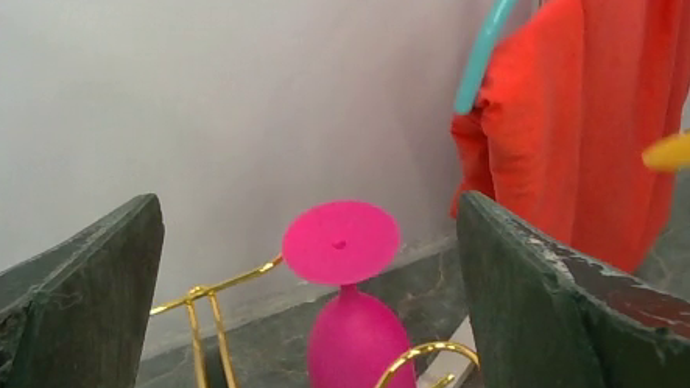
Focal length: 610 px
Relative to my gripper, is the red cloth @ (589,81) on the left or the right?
From what I can see, right.
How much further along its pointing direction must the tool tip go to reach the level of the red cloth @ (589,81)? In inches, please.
Estimated 8.2 inches.
